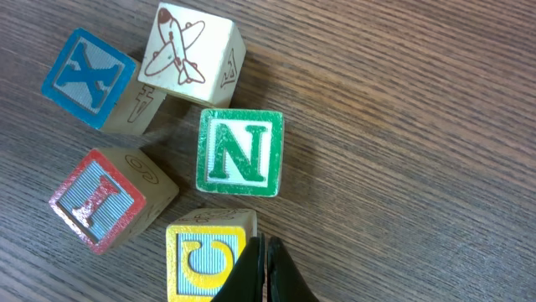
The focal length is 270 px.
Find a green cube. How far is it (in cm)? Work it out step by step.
Pixel: (240, 133)
Endpoints: (237, 194), (242, 110)
Size in the image = √((242 − 237)² + (194 − 110)²) = 84 px
Real size ≈ 3.0 cm
Distance from the camera = focal length × real size / size in the image = 270 × 3.0 / 84 = 9.6 cm
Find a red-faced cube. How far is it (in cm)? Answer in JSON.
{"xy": [115, 192], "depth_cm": 10.0}
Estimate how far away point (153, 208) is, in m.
0.112
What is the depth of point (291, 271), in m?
0.067
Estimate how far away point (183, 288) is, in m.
0.096
